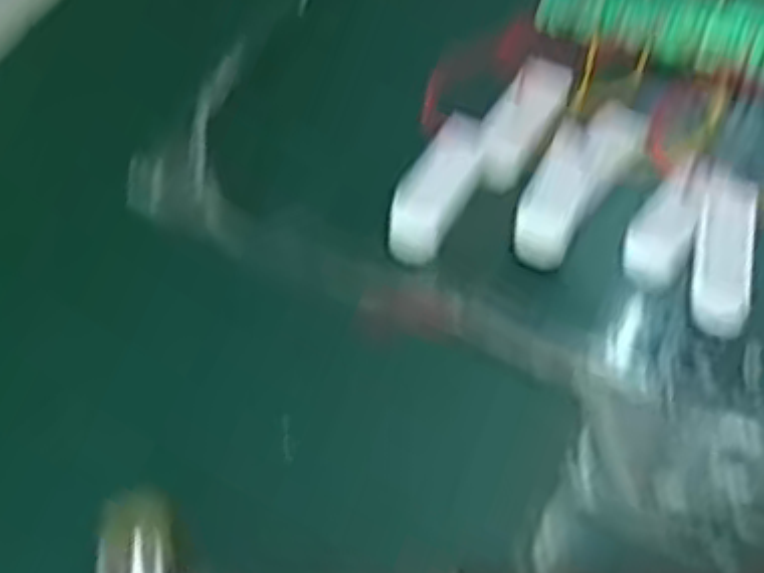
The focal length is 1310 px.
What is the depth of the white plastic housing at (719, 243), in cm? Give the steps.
Opposite edges: (729, 170), (715, 337)
True span ≈ 6.3 cm
Apparent span = √((729 − 715)² + (337 − 170)²) = 168 px
Distance from the camera = focal length × true span / apparent span = 1310 × 6.3 / 168 = 49.1 cm
